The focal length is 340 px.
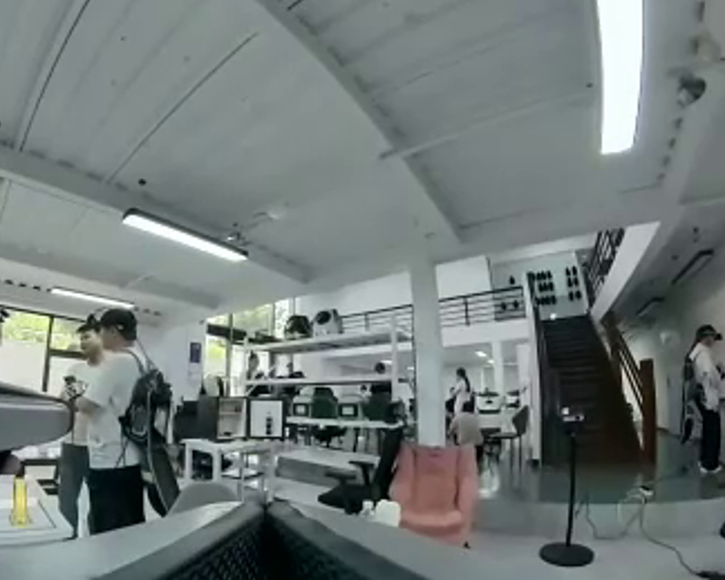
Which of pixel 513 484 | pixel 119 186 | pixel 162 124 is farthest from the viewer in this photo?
pixel 513 484

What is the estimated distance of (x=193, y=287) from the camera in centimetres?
478.7

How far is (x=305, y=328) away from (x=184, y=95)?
2837mm

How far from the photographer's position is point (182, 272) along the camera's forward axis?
13.597ft

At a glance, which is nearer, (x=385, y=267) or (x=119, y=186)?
(x=119, y=186)

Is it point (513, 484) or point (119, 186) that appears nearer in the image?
point (119, 186)

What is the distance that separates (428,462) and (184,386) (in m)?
4.337

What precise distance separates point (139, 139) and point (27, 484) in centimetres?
220.3

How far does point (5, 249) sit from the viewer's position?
8.777ft

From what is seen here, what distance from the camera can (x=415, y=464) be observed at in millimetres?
2630

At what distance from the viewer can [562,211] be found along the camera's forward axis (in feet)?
10.326

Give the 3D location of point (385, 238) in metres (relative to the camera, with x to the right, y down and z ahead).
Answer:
(0.257, -0.551, 3.758)

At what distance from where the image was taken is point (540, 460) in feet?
13.730

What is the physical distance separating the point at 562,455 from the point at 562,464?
15.1cm

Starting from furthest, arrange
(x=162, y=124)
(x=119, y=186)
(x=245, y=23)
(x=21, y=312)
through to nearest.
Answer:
(x=21, y=312)
(x=119, y=186)
(x=162, y=124)
(x=245, y=23)

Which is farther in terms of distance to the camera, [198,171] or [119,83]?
[198,171]

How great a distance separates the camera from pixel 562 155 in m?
2.496

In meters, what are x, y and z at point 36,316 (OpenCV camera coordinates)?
(-5.660, 0.300, 4.244)

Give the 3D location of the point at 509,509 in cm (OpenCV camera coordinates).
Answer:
(142.5, 189.0, 272.5)

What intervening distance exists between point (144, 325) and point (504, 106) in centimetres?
564.5

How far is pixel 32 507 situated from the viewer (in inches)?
25.89

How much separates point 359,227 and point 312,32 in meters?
2.081

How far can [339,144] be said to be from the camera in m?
2.318
